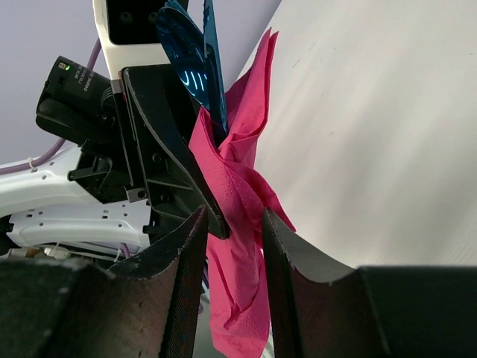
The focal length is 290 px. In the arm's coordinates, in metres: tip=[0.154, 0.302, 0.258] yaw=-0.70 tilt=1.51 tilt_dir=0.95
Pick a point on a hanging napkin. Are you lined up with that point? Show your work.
Hanging napkin: at (238, 187)
Where the gripper would land if lowered vertically: (244, 218)
Offset right in the image ≈ 0.007 m, after correcting for the viewing angle (in raw pixels, the point is left of the landing spot)
Offset up in the image ≈ 0.011 m
Image right, in the arm's axes = (cos(yaw), sin(yaw)) = (cos(-0.70), sin(-0.70)) = (0.765, -0.644)
Image up, in the arm's axes = (-sin(yaw), cos(yaw)) = (0.644, 0.765)
Move = offset right × image right + offset up × image up = 0.007 × (0.765, -0.644) + 0.011 × (0.644, 0.765) = (0.012, 0.004) m
Goal = tip + move = (0.154, 0.302) + (0.012, 0.004) = (0.166, 0.306) m
Distance to move = √(0.012² + 0.004²) = 0.013 m
Lined up (within 0.02 m)? 0.013 < 0.02, so yes
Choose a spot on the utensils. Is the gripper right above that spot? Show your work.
Utensils: at (190, 56)
Where the gripper would land if lowered vertically: (244, 218)
Offset right in the image ≈ 0.017 m, after correcting for the viewing angle (in raw pixels, the point is left of the landing spot)
Offset up in the image ≈ 0.070 m
Image right, in the arm's axes = (cos(yaw), sin(yaw)) = (cos(-0.70), sin(-0.70)) = (0.765, -0.644)
Image up, in the arm's axes = (-sin(yaw), cos(yaw)) = (0.644, 0.765)
Move = offset right × image right + offset up × image up = 0.017 × (0.765, -0.644) + 0.070 × (0.644, 0.765) = (0.058, 0.043) m
Goal = tip + move = (0.154, 0.302) + (0.058, 0.043) = (0.212, 0.345) m
Distance to move = √(0.058² + 0.043²) = 0.072 m
Lined up (within 0.02 m)? 0.072 ≥ 0.02, so no
